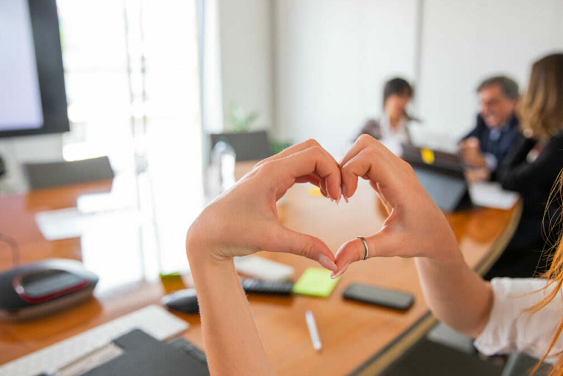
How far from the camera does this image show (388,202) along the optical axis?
2.16ft

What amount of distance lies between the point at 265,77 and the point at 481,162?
141 inches

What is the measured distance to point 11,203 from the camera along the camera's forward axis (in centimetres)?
183

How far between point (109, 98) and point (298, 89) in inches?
90.6

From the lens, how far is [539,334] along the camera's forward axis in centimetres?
85

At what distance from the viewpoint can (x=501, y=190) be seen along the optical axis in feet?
7.02

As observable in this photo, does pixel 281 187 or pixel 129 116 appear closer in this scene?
pixel 281 187

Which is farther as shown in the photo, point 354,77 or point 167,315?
point 354,77

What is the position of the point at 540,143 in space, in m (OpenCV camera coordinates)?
(1.33, -0.23, 2.20)

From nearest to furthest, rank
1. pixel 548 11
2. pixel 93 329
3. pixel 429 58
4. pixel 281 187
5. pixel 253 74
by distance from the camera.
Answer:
pixel 281 187
pixel 93 329
pixel 548 11
pixel 429 58
pixel 253 74

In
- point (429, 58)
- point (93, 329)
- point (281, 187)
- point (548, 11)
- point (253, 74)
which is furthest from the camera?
point (253, 74)

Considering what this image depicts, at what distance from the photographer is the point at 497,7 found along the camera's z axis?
12.9ft

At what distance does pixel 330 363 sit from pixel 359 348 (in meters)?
0.07

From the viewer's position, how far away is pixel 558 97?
2.03 metres

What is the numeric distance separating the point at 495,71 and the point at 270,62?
2.74 m

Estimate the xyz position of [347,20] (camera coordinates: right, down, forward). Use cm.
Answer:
(76, -192, 494)

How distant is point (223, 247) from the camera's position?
0.57m

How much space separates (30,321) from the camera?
895mm

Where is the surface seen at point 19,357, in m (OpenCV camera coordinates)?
(-0.47, 0.30, 0.76)

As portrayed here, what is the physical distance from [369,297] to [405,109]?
3032 millimetres

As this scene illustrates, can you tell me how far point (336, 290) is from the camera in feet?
3.33

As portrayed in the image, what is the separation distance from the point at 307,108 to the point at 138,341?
16.2 feet

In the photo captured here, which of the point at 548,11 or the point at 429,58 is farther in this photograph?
the point at 429,58
